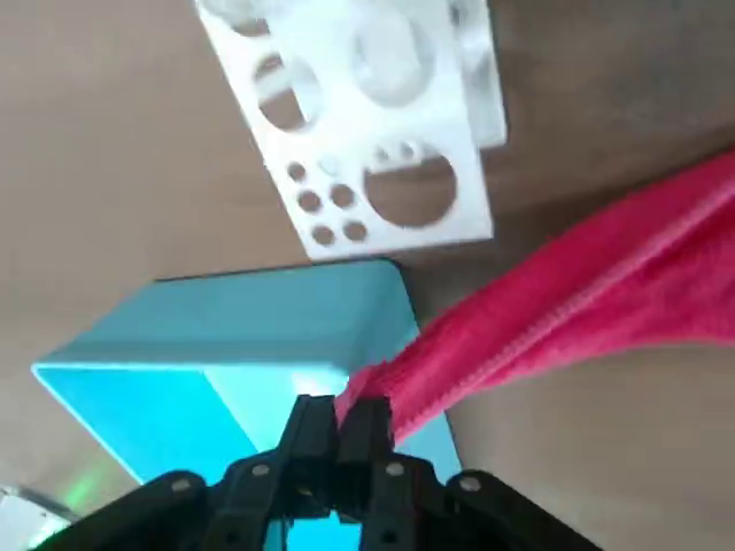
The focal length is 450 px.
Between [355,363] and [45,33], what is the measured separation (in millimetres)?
261

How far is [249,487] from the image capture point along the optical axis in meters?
0.09

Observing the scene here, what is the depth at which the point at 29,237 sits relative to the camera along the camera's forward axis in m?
0.38

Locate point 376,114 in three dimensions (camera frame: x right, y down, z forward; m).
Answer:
(0.001, -0.049, 0.131)

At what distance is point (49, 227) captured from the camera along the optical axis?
0.36 meters

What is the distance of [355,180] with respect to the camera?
14.7 cm

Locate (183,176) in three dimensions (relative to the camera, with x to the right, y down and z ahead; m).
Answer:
(-0.123, -0.068, 0.289)

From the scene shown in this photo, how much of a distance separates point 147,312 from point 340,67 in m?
0.25

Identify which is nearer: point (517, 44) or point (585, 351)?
point (517, 44)

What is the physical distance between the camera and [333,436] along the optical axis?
4.76 inches

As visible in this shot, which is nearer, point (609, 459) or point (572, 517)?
point (609, 459)

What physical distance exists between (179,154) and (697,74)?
274 mm

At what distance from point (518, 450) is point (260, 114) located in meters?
0.33

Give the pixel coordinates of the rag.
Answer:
(574,311)

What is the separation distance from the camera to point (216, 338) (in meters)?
0.25

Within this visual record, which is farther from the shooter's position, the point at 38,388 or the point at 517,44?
the point at 38,388

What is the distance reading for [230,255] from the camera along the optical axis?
0.32 m

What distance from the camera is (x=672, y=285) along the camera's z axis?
0.748 feet
